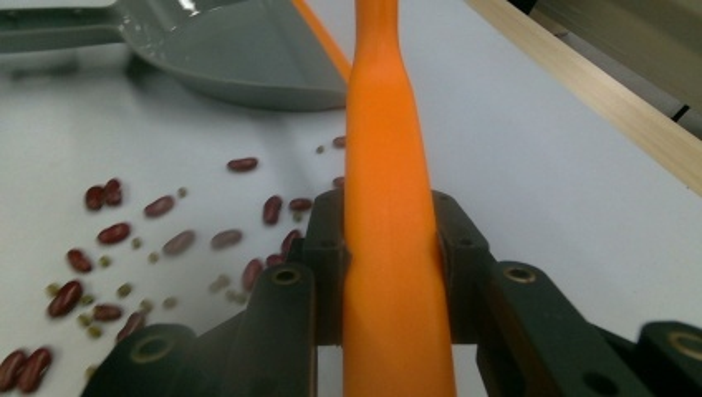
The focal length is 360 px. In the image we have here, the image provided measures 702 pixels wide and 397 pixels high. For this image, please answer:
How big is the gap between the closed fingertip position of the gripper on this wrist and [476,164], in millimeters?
139

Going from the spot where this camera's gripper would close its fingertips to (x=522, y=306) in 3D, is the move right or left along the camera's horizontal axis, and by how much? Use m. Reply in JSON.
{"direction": "right", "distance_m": 0.019}

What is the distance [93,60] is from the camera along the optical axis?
0.835 feet

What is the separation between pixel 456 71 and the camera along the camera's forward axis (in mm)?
294

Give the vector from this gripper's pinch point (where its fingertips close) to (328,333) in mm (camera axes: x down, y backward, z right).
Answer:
(22, 36, -13)

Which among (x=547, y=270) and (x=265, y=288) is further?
(x=547, y=270)

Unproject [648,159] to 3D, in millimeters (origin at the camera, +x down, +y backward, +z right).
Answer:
(-27, -248, 207)

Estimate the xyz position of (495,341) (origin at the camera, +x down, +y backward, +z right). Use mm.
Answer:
(26, -66, 27)

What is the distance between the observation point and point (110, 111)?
225mm

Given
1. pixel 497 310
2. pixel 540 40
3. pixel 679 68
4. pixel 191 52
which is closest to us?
pixel 497 310

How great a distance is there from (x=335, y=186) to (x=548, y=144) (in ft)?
0.509

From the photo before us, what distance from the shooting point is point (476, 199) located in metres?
0.210

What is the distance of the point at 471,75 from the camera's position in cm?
29.3

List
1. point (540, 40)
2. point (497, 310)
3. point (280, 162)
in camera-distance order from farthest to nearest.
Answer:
point (540, 40), point (280, 162), point (497, 310)

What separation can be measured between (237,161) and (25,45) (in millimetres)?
144

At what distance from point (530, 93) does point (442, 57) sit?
78 millimetres

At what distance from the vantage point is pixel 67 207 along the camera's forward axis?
0.180 metres

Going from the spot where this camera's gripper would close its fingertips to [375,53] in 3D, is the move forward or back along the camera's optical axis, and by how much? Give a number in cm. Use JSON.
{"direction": "back", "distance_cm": 2.1}

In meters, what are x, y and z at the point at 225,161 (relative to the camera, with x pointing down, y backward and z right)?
(-0.021, -0.210, -0.073)

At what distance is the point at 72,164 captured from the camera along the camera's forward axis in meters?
0.197

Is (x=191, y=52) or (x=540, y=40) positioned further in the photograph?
(x=540, y=40)

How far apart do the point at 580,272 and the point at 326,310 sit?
6.61 inches

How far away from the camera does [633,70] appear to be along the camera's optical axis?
1.148m

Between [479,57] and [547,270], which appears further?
[479,57]

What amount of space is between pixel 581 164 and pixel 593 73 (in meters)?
0.170

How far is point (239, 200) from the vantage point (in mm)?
193

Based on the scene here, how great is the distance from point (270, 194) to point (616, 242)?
0.196 meters
